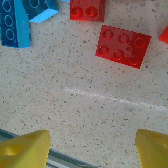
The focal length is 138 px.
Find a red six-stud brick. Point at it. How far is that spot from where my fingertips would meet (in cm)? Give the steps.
Where the fingertips would meet: at (92, 136), depth ~ 9.3 cm
Red six-stud brick: at (123, 46), depth ~ 13.1 cm
Forward = object depth - fingertip depth = 13.1 - 9.3 = 3.8 cm
Right of the fingertips ~ 3.0 cm
Down from the fingertips ~ -7.2 cm
Total distance = sqrt(forward**2 + right**2 + down**2) = sqrt(3.8**2 + 3.0**2 + (-7.2)**2) = 8.7 cm
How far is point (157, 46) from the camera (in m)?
0.139
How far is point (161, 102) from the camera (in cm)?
15.5
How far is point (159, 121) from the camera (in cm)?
16.2
